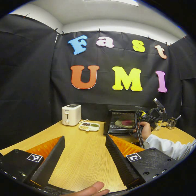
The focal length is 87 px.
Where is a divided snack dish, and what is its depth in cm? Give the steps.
Position in the image: (89, 126)
Opposite edges: (78, 126), (99, 126)
Apparent size = 99 − 78 = 21 px
Actual size ≈ 15.0 cm
Depth = focal length × actual size / apparent size = 87 × 15.0 / 21 = 62.1 cm
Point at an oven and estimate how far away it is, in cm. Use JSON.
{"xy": [121, 109], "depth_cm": 48.4}
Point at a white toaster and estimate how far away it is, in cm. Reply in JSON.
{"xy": [71, 114], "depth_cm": 61.2}
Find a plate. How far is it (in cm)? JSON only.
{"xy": [124, 123], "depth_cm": 53.3}
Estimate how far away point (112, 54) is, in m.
0.847
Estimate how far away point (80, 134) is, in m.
0.503
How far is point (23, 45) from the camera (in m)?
0.507
